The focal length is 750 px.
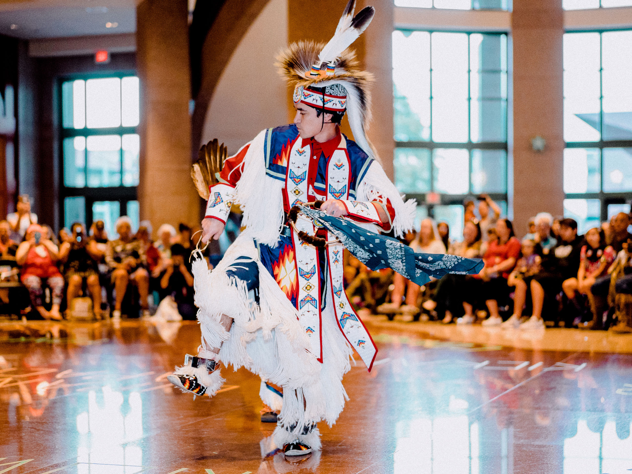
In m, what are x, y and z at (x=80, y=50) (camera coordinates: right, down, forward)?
(-6.08, -4.83, 19.42)

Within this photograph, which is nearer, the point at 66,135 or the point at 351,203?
the point at 351,203

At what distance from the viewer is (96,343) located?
7.36 m

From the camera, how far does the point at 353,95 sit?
363 cm

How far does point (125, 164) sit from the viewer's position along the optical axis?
20.1 meters

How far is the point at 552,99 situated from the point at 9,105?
44.8ft

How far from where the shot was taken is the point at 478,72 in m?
19.8

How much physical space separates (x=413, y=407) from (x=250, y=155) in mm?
1762

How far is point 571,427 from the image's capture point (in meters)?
3.74

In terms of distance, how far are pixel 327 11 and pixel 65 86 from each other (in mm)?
12518

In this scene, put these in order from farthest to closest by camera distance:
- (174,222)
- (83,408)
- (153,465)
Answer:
(174,222) > (83,408) > (153,465)

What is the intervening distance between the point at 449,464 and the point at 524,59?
1729 centimetres

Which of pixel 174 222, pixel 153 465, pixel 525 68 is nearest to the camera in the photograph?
pixel 153 465

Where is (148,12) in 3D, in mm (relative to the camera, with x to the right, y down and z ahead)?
(-3280, -4404, 14730)

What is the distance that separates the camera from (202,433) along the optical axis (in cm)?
367

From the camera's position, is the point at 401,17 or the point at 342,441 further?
the point at 401,17

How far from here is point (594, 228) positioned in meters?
8.58

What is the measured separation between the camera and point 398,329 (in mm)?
8485

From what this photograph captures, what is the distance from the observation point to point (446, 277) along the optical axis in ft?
30.8

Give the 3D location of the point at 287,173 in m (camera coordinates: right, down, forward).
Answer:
(-0.13, -0.29, 3.51)

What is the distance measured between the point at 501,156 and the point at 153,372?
15.9m

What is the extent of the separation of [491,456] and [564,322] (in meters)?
6.14

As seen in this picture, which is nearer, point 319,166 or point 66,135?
point 319,166
